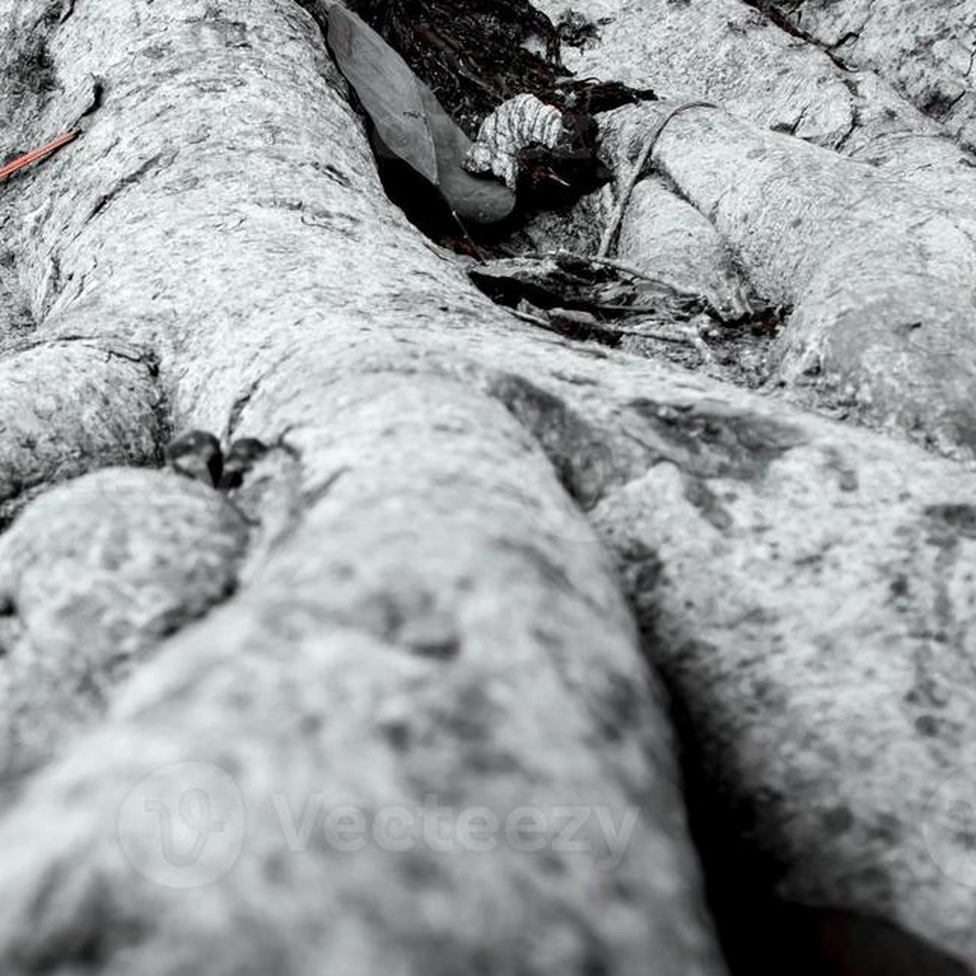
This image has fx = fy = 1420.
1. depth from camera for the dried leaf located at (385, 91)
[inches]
Roughly 27.5 in
